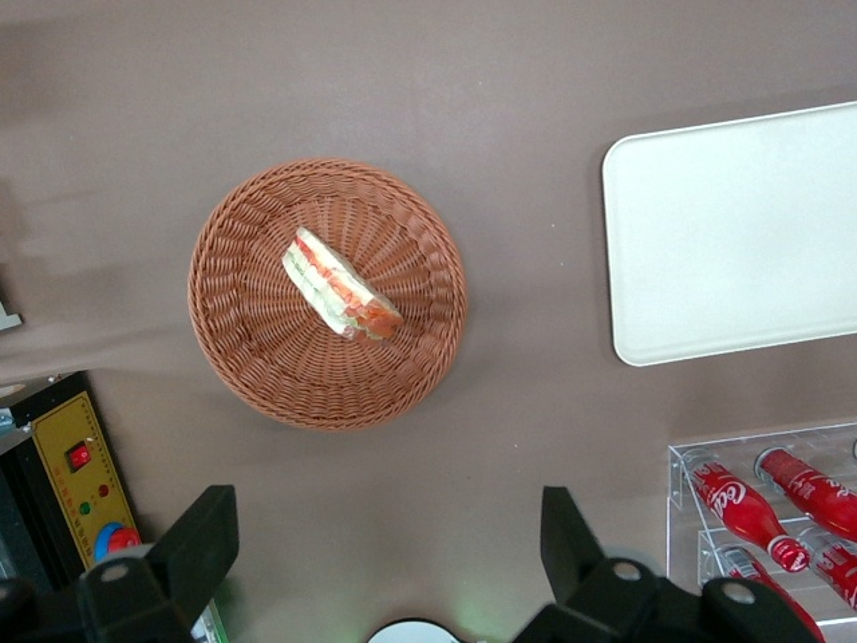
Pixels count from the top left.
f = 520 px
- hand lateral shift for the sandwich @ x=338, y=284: left 7.5 cm
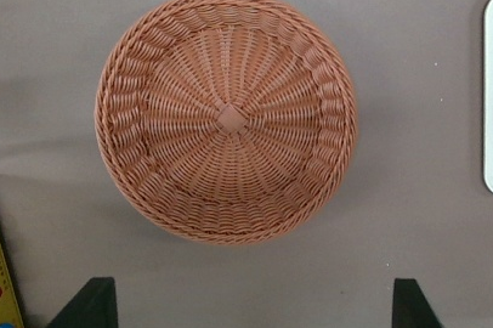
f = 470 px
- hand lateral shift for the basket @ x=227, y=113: left 6.5 cm
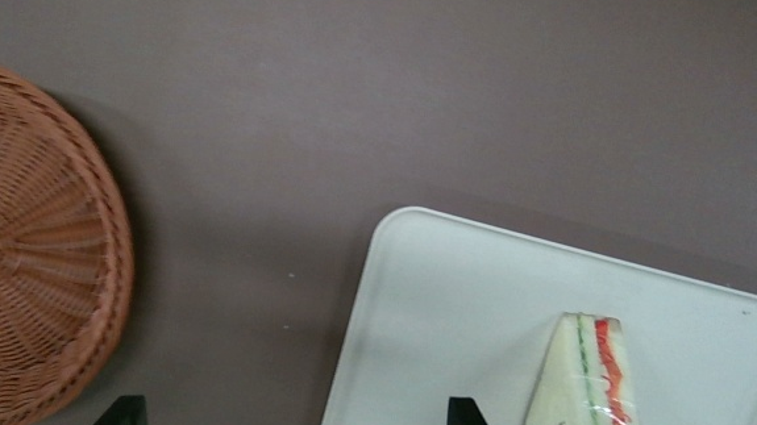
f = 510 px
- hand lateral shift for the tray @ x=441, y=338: right 10.0 cm
